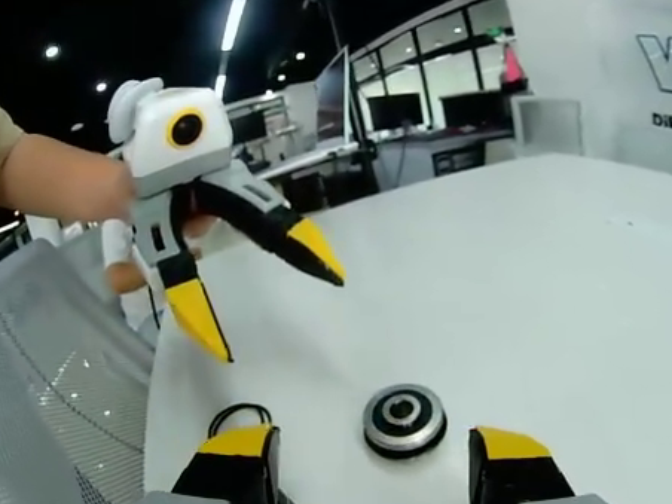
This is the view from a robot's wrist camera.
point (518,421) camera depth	128 mm
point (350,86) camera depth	630 mm
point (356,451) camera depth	142 mm
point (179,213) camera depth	212 mm
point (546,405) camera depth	130 mm
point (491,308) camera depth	224 mm
